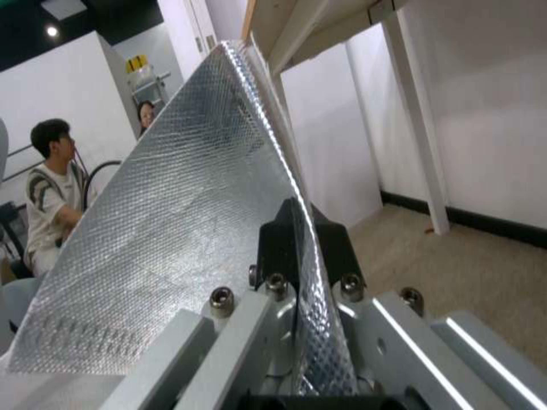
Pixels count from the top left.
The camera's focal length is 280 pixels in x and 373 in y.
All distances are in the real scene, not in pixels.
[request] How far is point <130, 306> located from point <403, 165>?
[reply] 1.35m
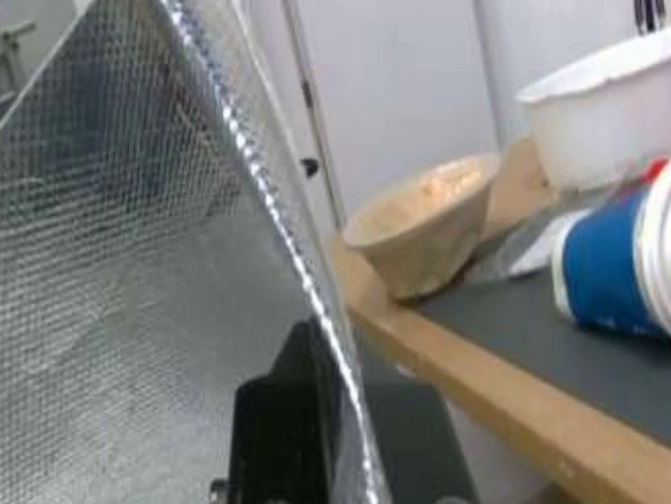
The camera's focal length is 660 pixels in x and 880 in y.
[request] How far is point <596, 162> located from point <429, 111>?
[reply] 0.76m
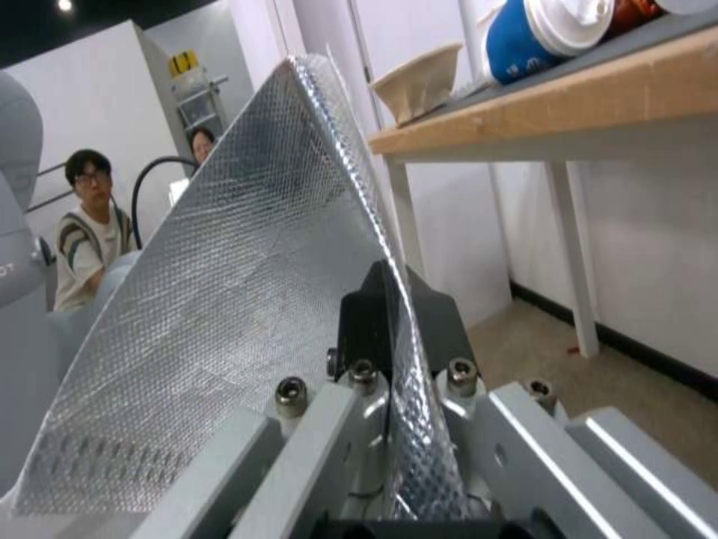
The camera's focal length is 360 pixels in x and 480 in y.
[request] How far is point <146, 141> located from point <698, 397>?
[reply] 3.74m
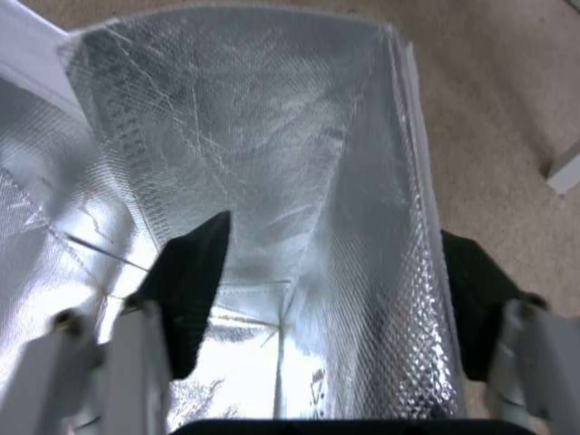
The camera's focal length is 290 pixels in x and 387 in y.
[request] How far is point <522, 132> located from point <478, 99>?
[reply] 0.09m
